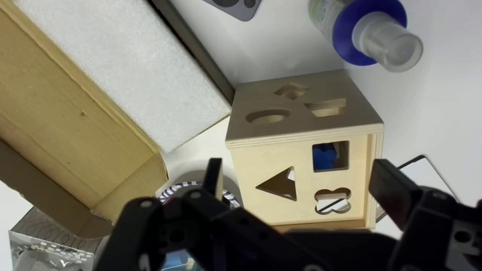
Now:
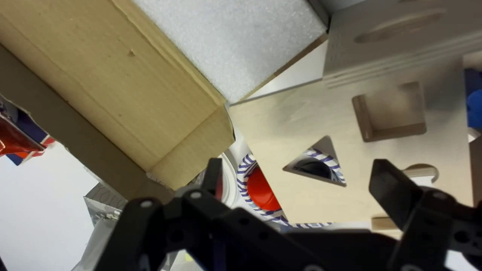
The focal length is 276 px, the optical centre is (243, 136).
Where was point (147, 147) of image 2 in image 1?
[92, 188]
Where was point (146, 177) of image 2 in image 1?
[90, 213]
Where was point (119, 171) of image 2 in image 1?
[67, 210]
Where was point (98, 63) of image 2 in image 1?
[52, 121]
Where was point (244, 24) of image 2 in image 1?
[177, 101]
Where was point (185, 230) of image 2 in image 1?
on the gripper
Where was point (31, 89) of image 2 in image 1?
out of view
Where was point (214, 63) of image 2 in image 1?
[153, 124]
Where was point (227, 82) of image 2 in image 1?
[162, 137]
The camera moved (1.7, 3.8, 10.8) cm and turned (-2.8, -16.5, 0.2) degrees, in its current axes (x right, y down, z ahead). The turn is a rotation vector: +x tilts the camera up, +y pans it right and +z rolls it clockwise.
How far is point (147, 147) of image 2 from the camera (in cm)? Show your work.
Same point in image 1: (92, 188)
Lens distortion: small
Corrected for the turn = (92, 188) rotated by (2.8, 16.5, -0.2) degrees = (184, 170)
Parallax in x = 184 − 147 = 37 px
Pixels from centre = 184 − 243 = -59 px
Depth = (focal length × move right − pixels from centre × move ahead) ÷ parallax = (276 × 1.7 − (-59) × 10.8) ÷ 37 = (469.2 − (-637.2)) ÷ 37 = 1106.4 ÷ 37 = 29.9 cm
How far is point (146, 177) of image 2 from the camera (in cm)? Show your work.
Same point in image 1: (90, 213)
Lens distortion: small
Corrected for the turn = (90, 213) rotated by (2.8, 16.5, -0.2) degrees = (183, 192)
Parallax in x = 183 − 146 = 37 px
Pixels from centre = 183 − 243 = -60 px
Depth = (focal length × move right − pixels from centre × move ahead) ÷ parallax = (276 × 1.7 − (-60) × 10.8) ÷ 37 = (469.2 − (-648)) ÷ 37 = 1117.2 ÷ 37 = 30.2 cm
